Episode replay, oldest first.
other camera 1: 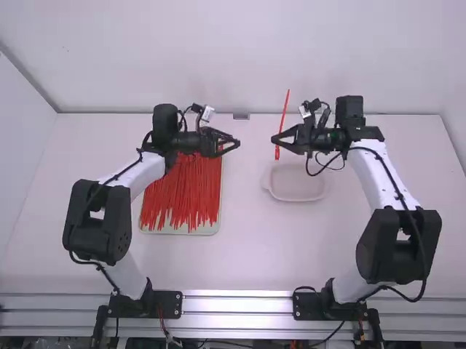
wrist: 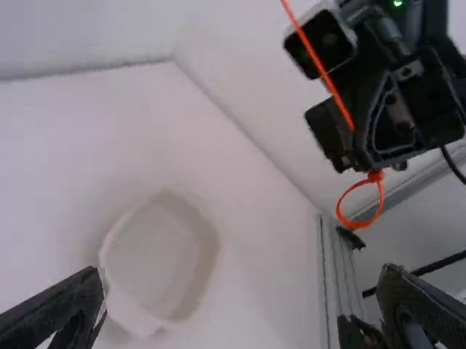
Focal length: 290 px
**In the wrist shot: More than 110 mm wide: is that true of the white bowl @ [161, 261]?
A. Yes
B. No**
A. Yes

